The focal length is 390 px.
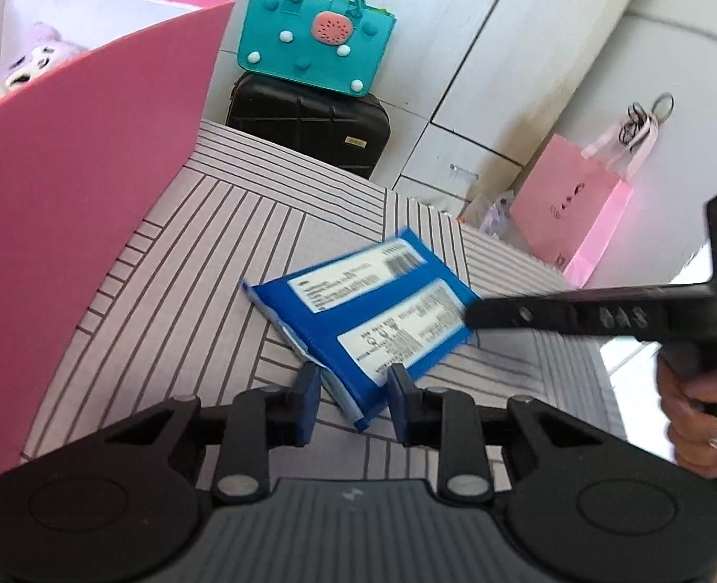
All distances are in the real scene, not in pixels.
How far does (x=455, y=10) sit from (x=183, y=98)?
89.3 centimetres

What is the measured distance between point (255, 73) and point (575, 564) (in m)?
0.878

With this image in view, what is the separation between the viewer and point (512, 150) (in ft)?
3.446

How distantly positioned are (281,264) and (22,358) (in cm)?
14.3

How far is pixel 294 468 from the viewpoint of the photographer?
140 mm

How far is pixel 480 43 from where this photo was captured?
0.819 metres

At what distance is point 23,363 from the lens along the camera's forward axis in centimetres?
9.0

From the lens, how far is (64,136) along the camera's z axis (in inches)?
3.08

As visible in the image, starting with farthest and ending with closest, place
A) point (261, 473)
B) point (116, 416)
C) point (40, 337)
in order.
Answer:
point (116, 416)
point (40, 337)
point (261, 473)

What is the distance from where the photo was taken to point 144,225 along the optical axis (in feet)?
0.605

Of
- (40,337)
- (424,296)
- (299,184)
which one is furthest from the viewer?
(299,184)

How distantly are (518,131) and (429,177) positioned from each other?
0.306 m

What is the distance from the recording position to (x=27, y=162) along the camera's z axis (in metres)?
0.065

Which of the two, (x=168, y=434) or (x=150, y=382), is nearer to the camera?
(x=168, y=434)

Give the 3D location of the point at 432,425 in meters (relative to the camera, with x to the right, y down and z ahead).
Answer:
(0.020, 0.036, 0.101)

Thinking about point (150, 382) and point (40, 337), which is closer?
point (40, 337)

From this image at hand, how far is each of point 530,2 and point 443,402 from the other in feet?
3.495

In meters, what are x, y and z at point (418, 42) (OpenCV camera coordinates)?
(0.153, -0.617, 0.824)

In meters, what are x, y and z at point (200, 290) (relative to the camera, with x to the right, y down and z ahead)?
(-0.075, 0.000, 0.176)

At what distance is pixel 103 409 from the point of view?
0.120 metres

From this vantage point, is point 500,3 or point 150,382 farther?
point 500,3

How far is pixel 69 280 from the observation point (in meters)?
0.114
